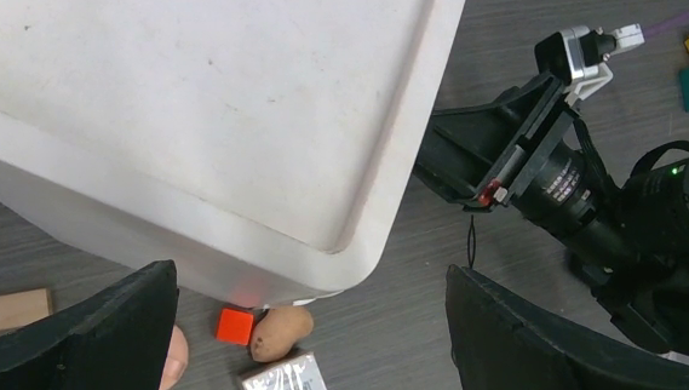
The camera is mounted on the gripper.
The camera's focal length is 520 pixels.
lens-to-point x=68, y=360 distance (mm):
82
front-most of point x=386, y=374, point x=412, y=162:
point x=412, y=162
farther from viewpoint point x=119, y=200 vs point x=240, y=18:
point x=240, y=18
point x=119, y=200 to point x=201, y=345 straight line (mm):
270
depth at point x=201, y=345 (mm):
410
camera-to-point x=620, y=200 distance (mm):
361
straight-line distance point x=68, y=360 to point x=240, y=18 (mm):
177
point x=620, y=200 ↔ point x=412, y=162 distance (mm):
208
